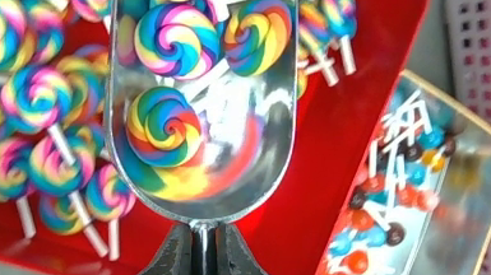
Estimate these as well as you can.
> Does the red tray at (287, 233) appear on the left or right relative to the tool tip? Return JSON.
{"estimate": "right"}
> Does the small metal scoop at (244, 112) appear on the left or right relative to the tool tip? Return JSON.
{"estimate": "right"}
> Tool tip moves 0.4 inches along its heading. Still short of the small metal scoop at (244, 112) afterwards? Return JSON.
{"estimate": true}
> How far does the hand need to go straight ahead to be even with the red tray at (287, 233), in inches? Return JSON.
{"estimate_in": 2}
